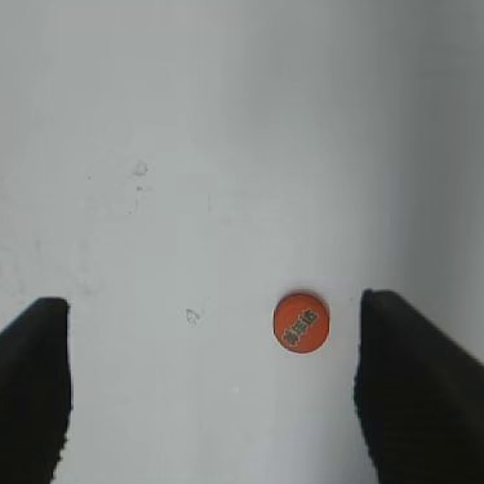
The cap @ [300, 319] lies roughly 21.6 cm from the fingertips.
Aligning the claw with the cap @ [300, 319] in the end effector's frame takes 4.7 cm to the right and 11.5 cm down.
